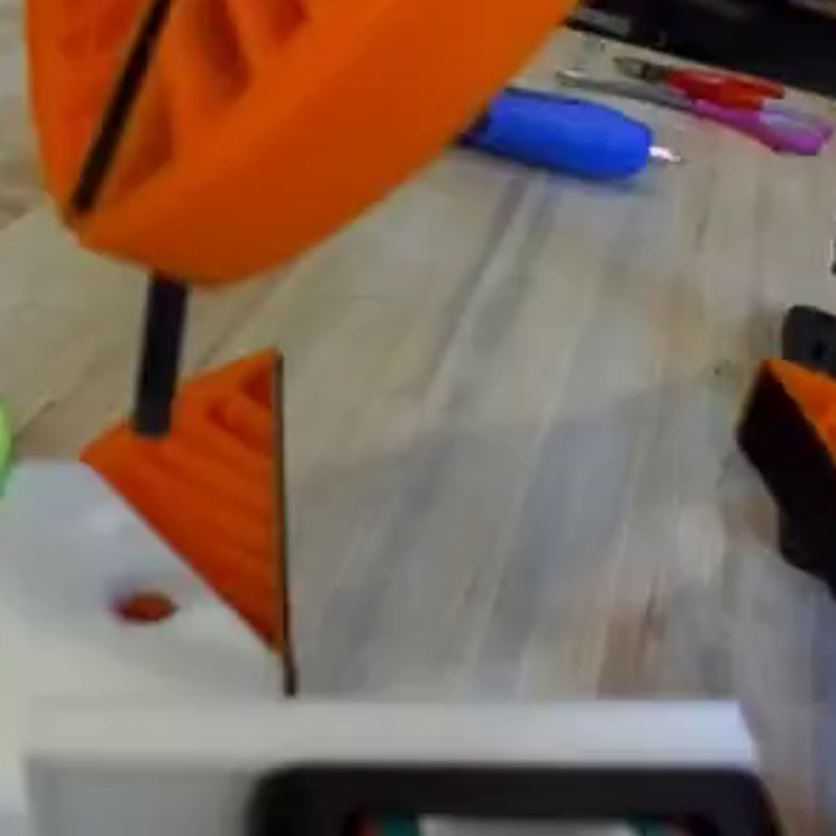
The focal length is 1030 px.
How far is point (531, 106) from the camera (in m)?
0.646
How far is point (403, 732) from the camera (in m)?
0.129
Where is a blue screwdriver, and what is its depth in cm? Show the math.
Pixel: (551, 131)
Endpoints: (564, 173), (580, 99)
Span in the image = √((580 - 564)² + (173 - 99)²) = 76 px
Actual span ≈ 4.7 cm
Depth = focal length × actual span / span in the image = 1030 × 4.7 / 76 = 63.7 cm
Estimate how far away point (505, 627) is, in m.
0.361
